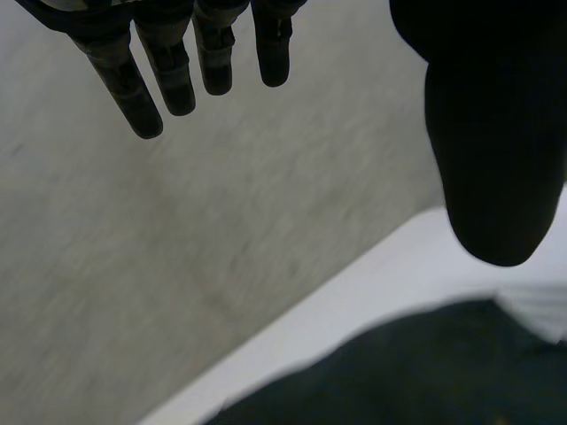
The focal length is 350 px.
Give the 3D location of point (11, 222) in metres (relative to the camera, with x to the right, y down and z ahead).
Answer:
(-0.421, 0.011, 0.531)

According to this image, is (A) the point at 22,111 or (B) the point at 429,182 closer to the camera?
(A) the point at 22,111

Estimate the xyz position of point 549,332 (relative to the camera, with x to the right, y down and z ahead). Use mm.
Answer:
(271, 120, 352)

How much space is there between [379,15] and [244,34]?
469 mm

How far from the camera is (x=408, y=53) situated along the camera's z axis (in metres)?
1.053

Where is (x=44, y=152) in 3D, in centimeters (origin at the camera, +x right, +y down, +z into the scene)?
(-39.1, -10.3, 56.3)

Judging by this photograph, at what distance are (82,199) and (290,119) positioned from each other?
0.463 metres

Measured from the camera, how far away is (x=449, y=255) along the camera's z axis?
62.0cm

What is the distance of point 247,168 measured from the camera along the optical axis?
741 millimetres

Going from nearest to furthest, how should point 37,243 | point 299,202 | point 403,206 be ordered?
point 37,243, point 299,202, point 403,206

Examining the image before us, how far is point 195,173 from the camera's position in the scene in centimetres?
68.3

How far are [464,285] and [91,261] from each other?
590 mm

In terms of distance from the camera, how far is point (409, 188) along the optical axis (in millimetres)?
981

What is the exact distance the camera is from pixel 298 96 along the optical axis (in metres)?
0.830

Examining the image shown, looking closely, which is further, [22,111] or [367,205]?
[367,205]

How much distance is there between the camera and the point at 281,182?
0.776 m

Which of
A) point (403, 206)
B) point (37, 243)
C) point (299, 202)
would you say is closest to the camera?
point (37, 243)

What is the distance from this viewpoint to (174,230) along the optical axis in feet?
2.134

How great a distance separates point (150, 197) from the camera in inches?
25.05

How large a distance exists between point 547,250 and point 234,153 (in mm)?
566

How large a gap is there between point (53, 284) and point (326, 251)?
536mm

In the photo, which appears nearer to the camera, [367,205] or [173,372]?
[173,372]

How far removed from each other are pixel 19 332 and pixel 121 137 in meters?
0.351
